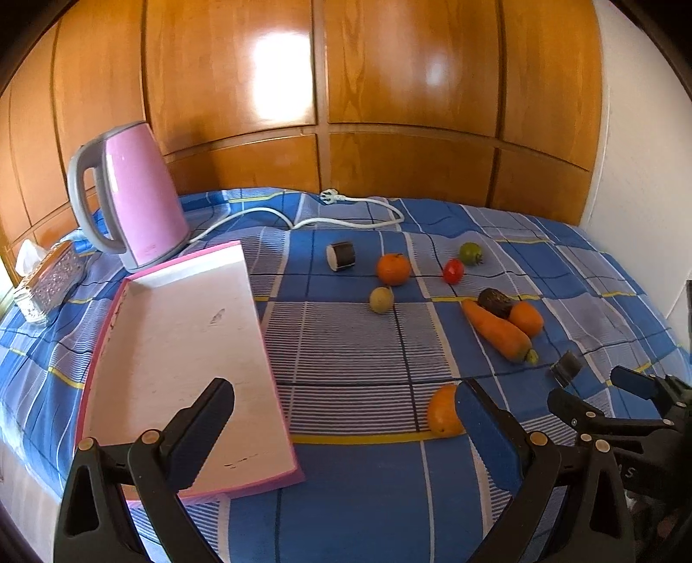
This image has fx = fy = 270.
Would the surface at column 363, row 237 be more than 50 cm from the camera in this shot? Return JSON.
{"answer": false}

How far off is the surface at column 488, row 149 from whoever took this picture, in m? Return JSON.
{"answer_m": 0.44}

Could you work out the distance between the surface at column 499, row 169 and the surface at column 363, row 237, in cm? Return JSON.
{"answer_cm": 40}

